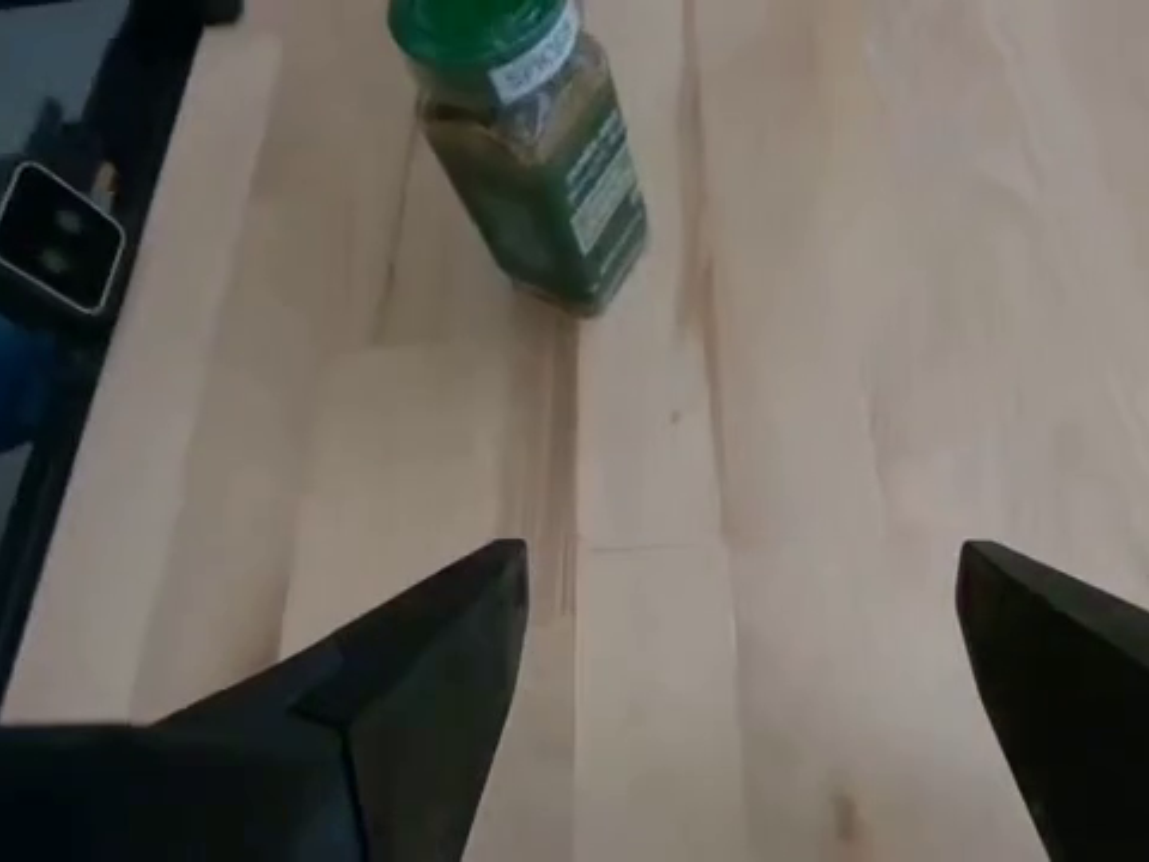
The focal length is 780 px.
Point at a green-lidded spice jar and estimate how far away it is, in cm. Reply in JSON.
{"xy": [518, 96], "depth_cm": 18.8}
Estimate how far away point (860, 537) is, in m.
0.230
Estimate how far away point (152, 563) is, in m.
0.256
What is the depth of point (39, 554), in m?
0.263
